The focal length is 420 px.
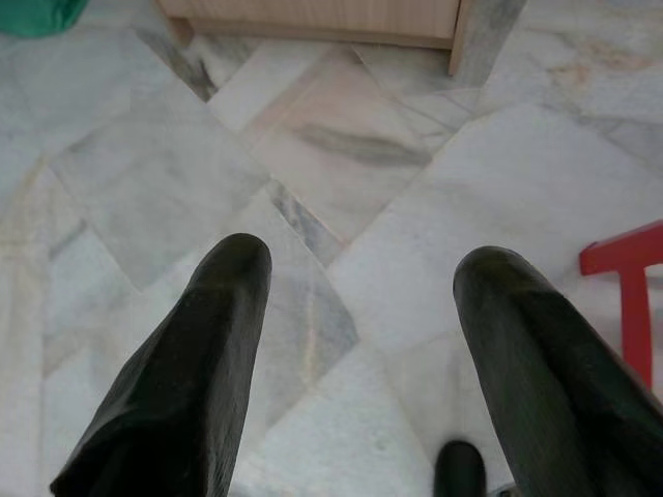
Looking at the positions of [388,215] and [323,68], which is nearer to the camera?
[388,215]

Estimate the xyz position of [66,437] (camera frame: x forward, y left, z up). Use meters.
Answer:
(0.700, 0.451, -0.319)

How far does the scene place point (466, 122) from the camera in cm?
78.1

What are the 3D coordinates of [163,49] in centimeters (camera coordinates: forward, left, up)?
(91.1, 37.6, 43.5)

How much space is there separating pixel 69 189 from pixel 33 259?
0.500 ft

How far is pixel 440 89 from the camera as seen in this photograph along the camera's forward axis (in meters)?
0.810

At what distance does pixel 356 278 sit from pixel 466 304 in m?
0.614

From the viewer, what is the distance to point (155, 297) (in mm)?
752

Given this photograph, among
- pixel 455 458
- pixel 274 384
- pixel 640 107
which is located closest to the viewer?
pixel 455 458

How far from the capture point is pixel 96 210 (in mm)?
824

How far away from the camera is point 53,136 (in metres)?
0.883

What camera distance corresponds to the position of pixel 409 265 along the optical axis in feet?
2.327

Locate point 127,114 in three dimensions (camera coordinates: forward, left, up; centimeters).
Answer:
(87.5, 43.5, 28.1)

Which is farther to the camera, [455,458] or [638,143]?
[638,143]

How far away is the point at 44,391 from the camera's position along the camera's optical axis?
2.389ft

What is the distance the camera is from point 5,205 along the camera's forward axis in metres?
0.854

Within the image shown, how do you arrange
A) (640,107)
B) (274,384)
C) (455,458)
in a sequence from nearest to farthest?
1. (455,458)
2. (274,384)
3. (640,107)

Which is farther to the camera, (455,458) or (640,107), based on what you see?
(640,107)

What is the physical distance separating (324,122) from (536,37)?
0.452 metres

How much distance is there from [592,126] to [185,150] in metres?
0.768

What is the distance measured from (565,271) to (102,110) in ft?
3.127

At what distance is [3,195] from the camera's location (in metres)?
0.861

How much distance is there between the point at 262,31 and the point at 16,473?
2.994 feet
